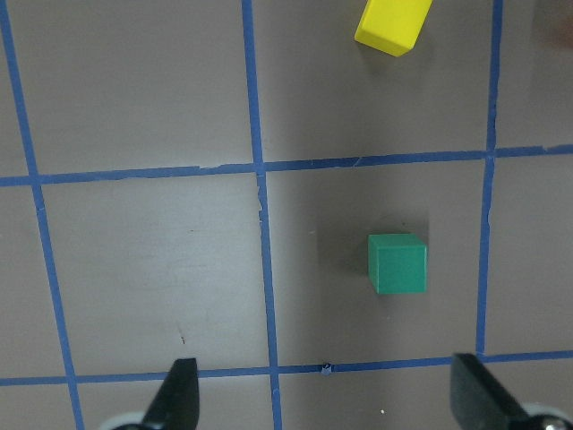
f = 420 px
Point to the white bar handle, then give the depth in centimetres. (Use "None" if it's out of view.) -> None
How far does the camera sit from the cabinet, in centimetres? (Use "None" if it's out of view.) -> None
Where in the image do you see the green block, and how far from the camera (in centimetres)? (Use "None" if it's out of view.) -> (397, 263), 40.8 cm
